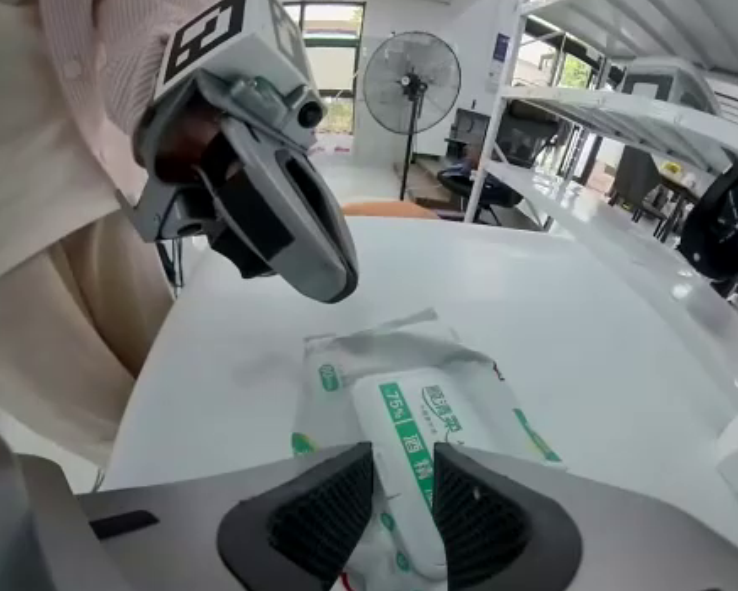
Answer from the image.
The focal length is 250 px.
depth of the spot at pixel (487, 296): 263 millimeters
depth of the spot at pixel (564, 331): 223 millimeters
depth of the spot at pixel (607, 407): 149 millimeters
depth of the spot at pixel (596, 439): 129 millimeters
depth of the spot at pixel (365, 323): 220 millimeters
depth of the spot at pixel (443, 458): 88 millimeters
